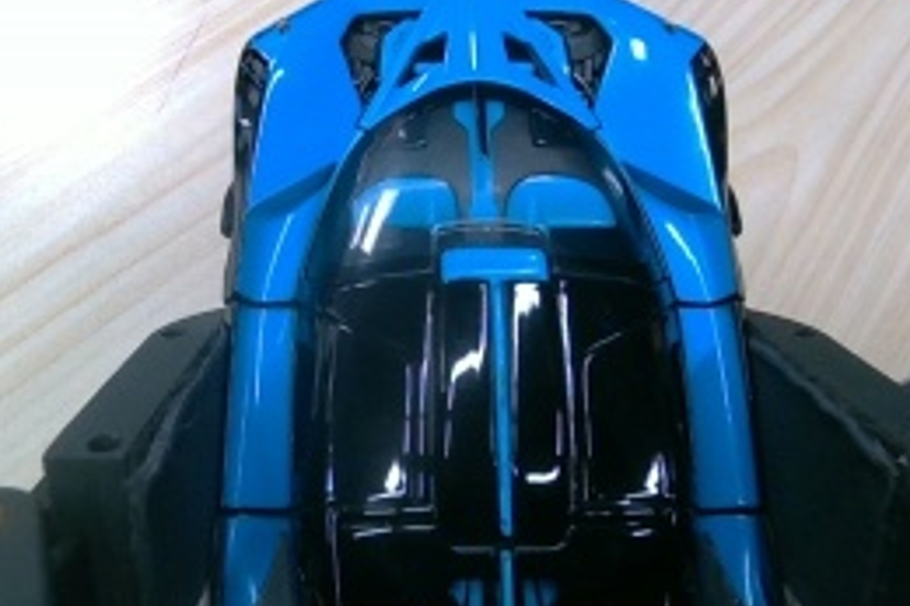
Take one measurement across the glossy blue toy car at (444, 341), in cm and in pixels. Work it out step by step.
Real size ~ 5.5 cm
Edge pixels: (232, 341), (740, 341)
Apparent size = 740 - 232 = 508 px
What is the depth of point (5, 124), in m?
0.228
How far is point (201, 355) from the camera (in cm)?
8.0
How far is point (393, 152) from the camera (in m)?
0.090
